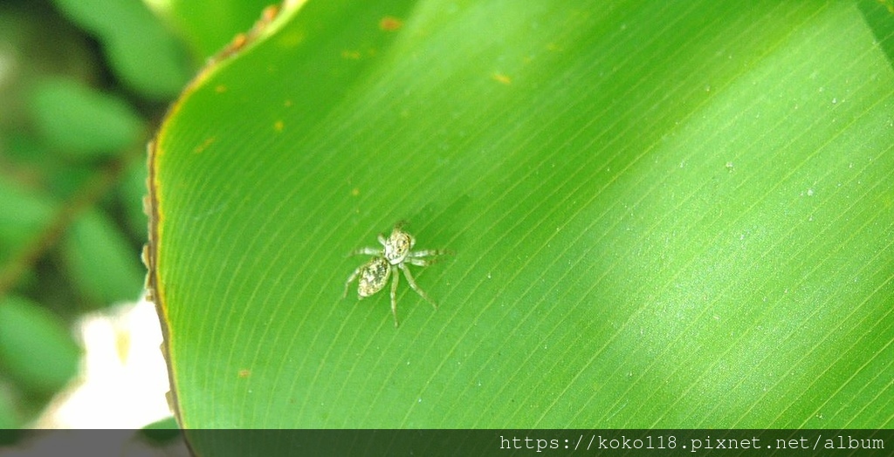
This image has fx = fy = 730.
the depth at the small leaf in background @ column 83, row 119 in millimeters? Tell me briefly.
The small leaf in background @ column 83, row 119 sits about 205 mm away.

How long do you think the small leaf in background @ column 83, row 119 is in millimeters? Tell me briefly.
Around 32 mm, longest side.

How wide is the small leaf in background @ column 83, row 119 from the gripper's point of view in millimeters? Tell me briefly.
Around 19 mm across.

